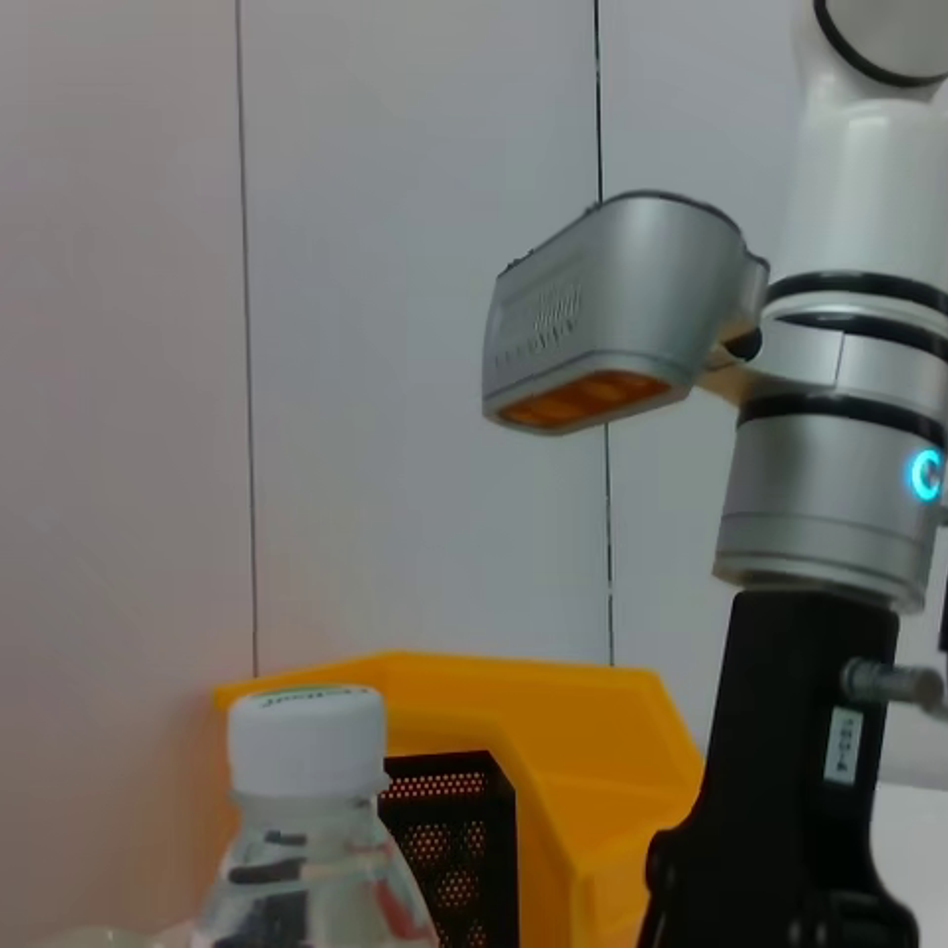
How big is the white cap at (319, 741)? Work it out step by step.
True size ≈ 3.1 cm
Opposite edges: (230, 741), (386, 741)
Apparent size = 386 − 230 = 156 px
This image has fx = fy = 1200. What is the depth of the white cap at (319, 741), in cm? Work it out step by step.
Depth = focal length × true size / apparent size = 1200 × 3.1 / 156 = 23.8 cm
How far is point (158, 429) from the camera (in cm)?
61.9
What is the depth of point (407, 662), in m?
0.713
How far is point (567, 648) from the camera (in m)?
0.955
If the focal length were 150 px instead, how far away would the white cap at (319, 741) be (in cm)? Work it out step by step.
Depth = focal length × true size / apparent size = 150 × 3.1 / 156 = 3.0 cm
